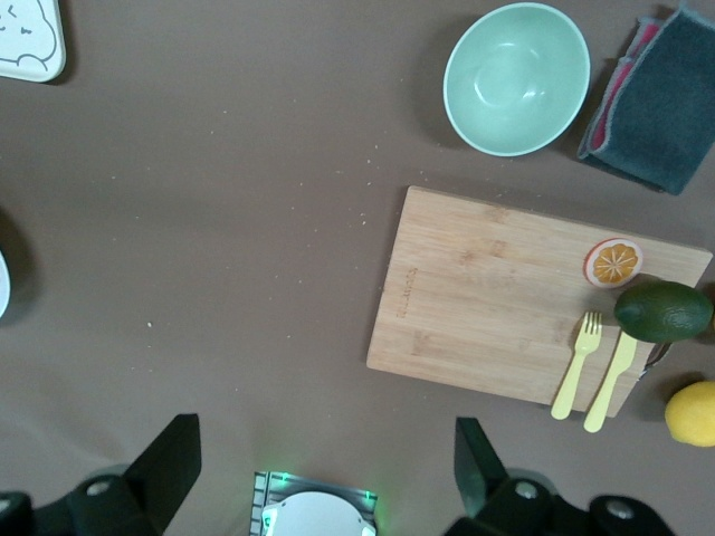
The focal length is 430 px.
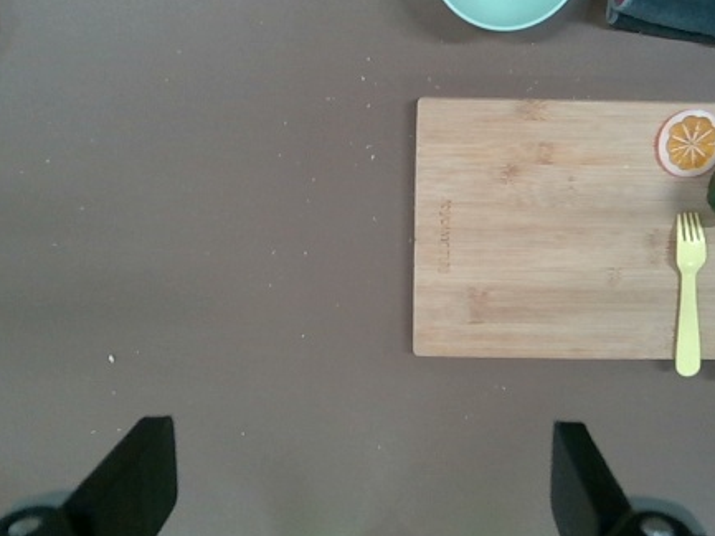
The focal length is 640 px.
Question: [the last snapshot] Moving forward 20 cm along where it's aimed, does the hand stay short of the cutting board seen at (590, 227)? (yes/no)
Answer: yes

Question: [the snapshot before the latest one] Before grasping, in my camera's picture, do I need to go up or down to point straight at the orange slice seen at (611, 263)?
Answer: The gripper, to aim squarely at the orange slice seen at (611, 263), must move in the image up.

